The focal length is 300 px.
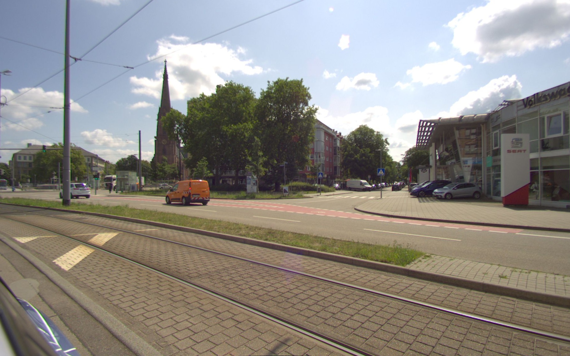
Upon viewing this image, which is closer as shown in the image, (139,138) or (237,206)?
(237,206)

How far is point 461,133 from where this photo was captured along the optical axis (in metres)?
35.5

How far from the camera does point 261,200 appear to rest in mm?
30816

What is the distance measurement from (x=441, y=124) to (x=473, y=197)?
23.6 feet

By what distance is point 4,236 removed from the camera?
8524 millimetres

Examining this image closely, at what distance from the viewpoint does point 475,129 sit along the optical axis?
105ft

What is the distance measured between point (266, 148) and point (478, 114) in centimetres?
2664

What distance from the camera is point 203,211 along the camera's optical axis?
677 inches

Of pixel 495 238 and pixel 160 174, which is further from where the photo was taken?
pixel 160 174

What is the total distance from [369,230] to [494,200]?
21.6 m

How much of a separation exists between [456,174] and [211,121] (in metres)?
37.0

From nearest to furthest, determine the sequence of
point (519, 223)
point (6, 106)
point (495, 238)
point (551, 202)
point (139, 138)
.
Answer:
point (495, 238) < point (519, 223) < point (6, 106) < point (551, 202) < point (139, 138)

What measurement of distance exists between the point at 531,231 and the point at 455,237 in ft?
12.2

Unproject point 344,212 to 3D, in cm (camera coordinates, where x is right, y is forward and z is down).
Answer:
(385, 1777, 207)

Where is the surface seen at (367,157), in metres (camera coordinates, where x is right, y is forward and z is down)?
(22.03, 75.11, -4.78)

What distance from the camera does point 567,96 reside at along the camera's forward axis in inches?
692

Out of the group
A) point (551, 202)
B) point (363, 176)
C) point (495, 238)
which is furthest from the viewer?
point (363, 176)

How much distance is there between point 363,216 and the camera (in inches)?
619

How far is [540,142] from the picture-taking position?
20737mm

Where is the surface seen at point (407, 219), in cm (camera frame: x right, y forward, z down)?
(611, 1427, 199)

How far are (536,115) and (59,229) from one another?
2855 cm

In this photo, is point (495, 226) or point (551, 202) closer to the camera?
point (495, 226)

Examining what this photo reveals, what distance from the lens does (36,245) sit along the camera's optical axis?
23.8 ft
